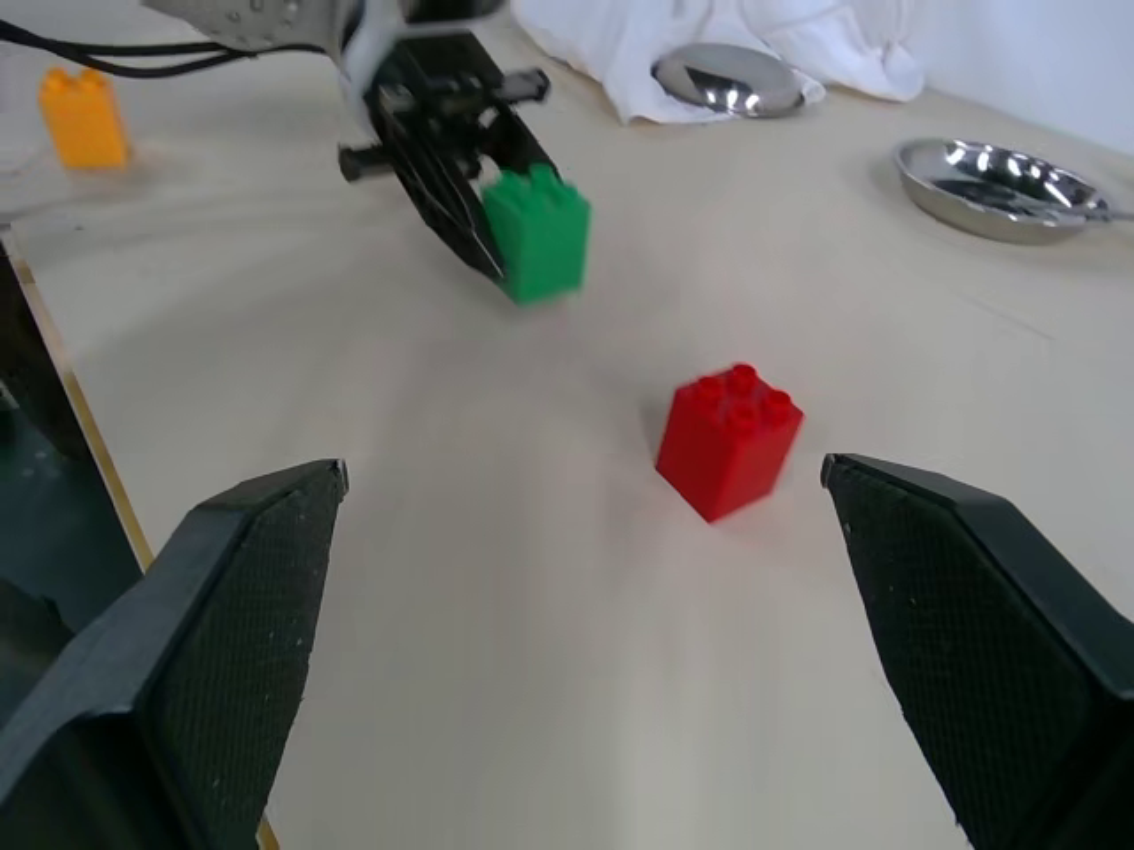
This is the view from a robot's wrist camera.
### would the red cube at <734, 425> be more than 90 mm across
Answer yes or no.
no

